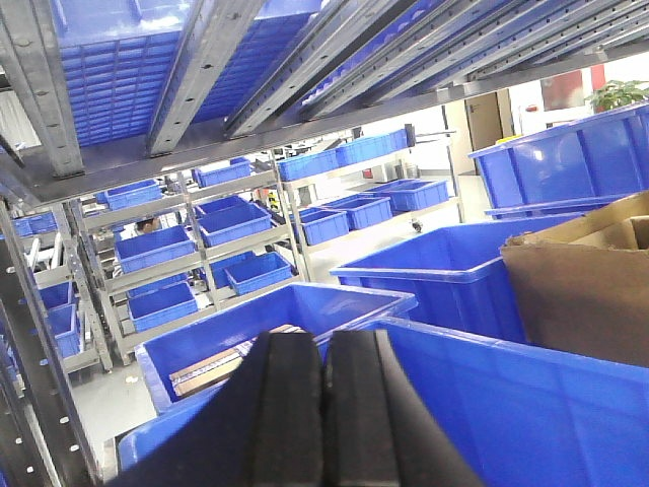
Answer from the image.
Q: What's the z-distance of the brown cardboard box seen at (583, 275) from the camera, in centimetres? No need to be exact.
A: around 59 centimetres
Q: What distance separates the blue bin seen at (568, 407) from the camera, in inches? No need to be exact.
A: around 14 inches
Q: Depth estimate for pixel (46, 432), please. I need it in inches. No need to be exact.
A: around 29 inches
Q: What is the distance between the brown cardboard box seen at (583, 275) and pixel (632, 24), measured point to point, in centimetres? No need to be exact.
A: around 81 centimetres
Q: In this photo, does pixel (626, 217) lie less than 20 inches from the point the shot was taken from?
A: no
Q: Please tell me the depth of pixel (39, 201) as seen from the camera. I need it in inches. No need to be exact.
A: around 31 inches
